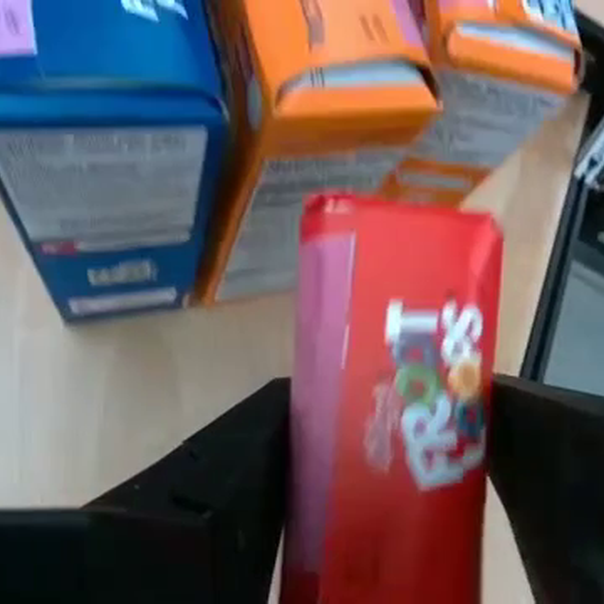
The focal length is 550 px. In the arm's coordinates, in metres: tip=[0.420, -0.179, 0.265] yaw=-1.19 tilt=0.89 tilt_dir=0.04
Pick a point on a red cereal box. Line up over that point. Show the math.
Red cereal box: at (400, 390)
Spot straight below the gripper: (383, 402)
Error right in the picture ≈ -0.010 m (as if seen from straight overhead; perspective puts the point's pixel right of the landing spot)
Error up in the picture ≈ -0.006 m (as if seen from straight overhead; perspective puts the point's pixel above the landing spot)
Picture right, in the arm's axes = (cos(yaw), sin(yaw)) = (cos(-1.19), sin(-1.19)) = (0.372, -0.928)
Picture up, in the arm's axes = (-sin(yaw), cos(yaw)) = (0.928, 0.372)
Move = error right × picture right + error up × picture up = -0.010 × (0.372, -0.928) + (-0.006) × (0.928, 0.372) = (-0.009, 0.007) m
Goal = tip + move = (0.420, -0.179) + (-0.009, 0.007) = (0.411, -0.172) m
Distance to move = √((-0.009)² + 0.007²) = 0.011 m
Lined up to begin with (within 0.02 m)? 0.011 < 0.02, so yes
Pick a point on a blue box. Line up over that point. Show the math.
Blue box: at (91, 160)
Spot straight below the gripper: (383, 402)
Error right in the picture ≈ -0.062 m
Error up in the picture ≈ 0.037 m
Picture right, in the arm's axes = (cos(yaw), sin(yaw)) = (cos(-1.19), sin(-1.19)) = (0.372, -0.928)
Picture up, in the arm's axes = (-sin(yaw), cos(yaw)) = (0.928, 0.372)
Move = error right × picture right + error up × picture up = -0.062 × (0.372, -0.928) + 0.037 × (0.928, 0.372) = (0.011, 0.071) m
Goal = tip + move = (0.420, -0.179) + (0.011, 0.071) = (0.431, -0.108) m
Distance to move = √(0.011² + 0.071²) = 0.072 m
Lined up to begin with (within 0.02 m)? 0.072 ≥ 0.02, so no
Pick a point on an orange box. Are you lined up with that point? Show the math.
Orange box: at (326, 99)
Spot straight below the gripper: (383, 402)
Error right in the picture ≈ -0.023 m
Error up in the picture ≈ 0.049 m
Picture right, in the arm's axes = (cos(yaw), sin(yaw)) = (cos(-1.19), sin(-1.19)) = (0.372, -0.928)
Picture up, in the arm's axes = (-sin(yaw), cos(yaw)) = (0.928, 0.372)
Move = error right × picture right + error up × picture up = -0.023 × (0.372, -0.928) + 0.049 × (0.928, 0.372) = (0.037, 0.040) m
Goal = tip + move = (0.420, -0.179) + (0.037, 0.040) = (0.457, -0.139) m
Distance to move = √(0.037² + 0.040²) = 0.054 m
Lined up (within 0.02 m)? 0.054 ≥ 0.02, so no
